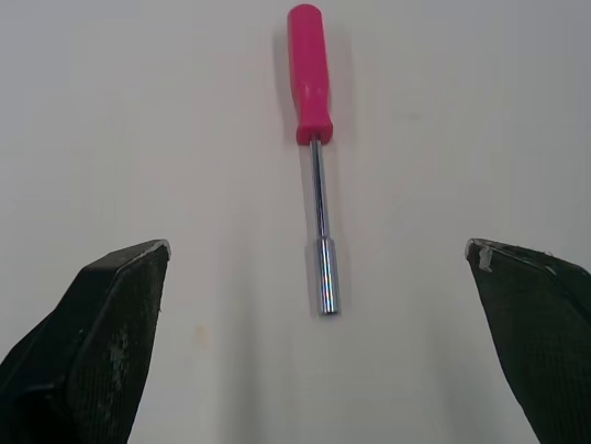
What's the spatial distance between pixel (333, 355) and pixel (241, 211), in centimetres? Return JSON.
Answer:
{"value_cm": 7.7}
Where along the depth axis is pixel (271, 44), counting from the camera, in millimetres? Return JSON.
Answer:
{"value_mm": 255}
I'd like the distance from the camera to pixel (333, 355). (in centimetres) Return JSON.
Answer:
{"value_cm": 17.8}
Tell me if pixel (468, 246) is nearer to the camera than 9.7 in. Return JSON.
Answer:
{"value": true}
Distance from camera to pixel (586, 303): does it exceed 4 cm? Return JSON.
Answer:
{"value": true}
